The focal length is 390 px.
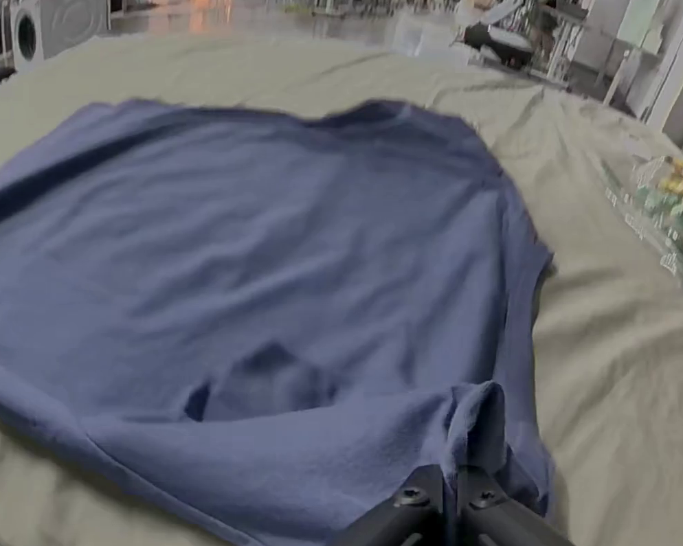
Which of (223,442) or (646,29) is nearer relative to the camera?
(223,442)

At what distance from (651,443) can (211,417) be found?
0.898ft

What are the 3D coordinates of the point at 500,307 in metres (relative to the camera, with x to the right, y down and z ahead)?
(0.111, 0.024, 0.258)

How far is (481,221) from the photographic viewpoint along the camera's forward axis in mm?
341

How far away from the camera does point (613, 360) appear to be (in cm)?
23.1

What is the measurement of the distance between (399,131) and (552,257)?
0.23 metres

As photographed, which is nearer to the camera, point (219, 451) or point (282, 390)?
point (219, 451)

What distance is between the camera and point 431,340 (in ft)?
0.79

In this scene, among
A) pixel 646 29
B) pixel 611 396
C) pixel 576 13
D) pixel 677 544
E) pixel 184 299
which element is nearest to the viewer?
pixel 677 544

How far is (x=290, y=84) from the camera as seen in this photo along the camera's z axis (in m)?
0.61

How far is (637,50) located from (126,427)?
419.9cm

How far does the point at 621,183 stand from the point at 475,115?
0.847 feet

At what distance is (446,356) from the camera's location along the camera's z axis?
8.96 inches

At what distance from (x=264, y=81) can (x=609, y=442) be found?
687 millimetres

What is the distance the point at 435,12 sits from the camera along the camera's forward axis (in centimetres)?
547.7

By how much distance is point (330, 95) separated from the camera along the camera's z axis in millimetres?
578

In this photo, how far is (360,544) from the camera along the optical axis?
0.07 metres

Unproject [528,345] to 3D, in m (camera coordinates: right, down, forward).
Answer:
(0.124, 0.049, 0.238)

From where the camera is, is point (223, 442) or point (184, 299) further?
point (184, 299)

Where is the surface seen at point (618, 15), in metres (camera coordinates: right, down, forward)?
(3.213, -3.486, 3.413)

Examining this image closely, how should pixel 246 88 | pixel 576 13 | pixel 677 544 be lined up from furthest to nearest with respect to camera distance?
pixel 576 13 > pixel 246 88 > pixel 677 544

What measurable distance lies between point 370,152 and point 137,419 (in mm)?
345

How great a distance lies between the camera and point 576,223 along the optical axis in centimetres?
36.3
